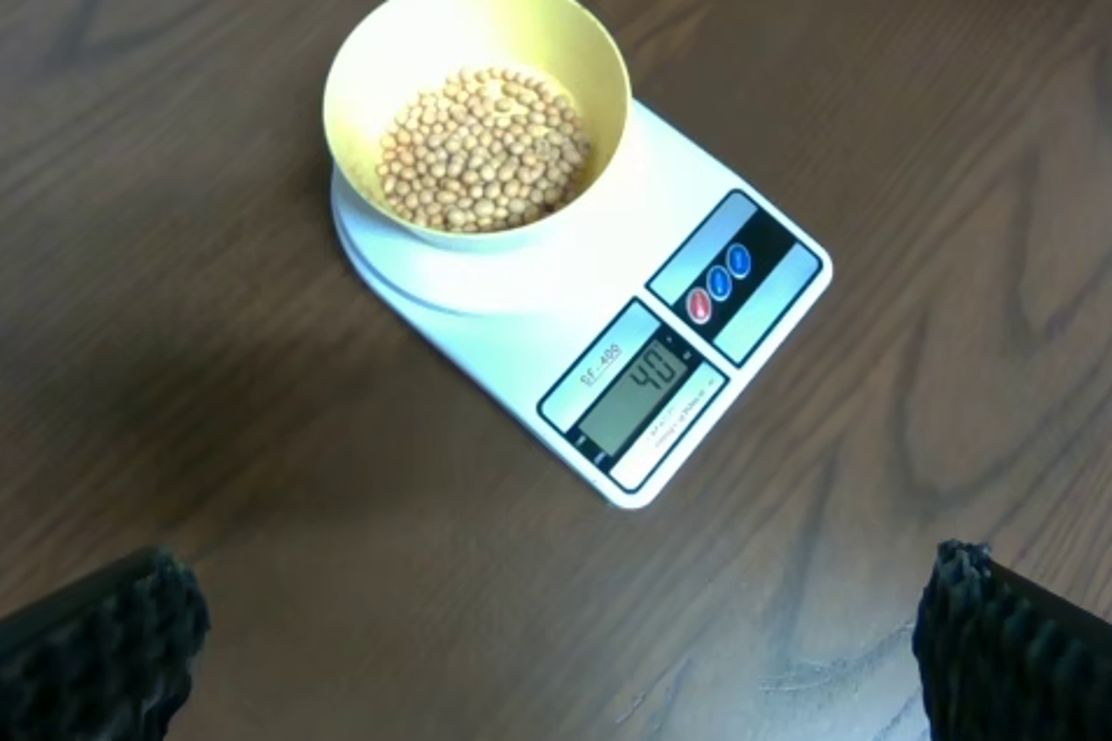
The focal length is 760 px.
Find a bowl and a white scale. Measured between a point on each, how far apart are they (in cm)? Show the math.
Bowl: at (469, 19), depth ~ 32.5 cm
White scale: at (614, 327), depth ~ 32.9 cm
Difference in the image plane ~ 14.6 cm
Depth difference = 32.9 - 32.5 = 0.4 cm
Distance = sqrt(difference in the image plane**2 + depth difference**2) = sqrt(14.6**2 + 0.4**2) = 14.6 cm
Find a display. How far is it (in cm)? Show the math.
Location: (639, 390)
Edge pixels: (594, 443), (673, 351)
Apparent size = sqrt((673 - 594)**2 + (443 - 351)**2) = 121 px
Actual size ~ 5.3 cm
Distance from the camera = focal length * actual size / apparent size = 760 * 5.3 / 121 = 33.3 cm
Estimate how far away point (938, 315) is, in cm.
35.7
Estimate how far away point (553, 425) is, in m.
0.32
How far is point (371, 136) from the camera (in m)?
0.32
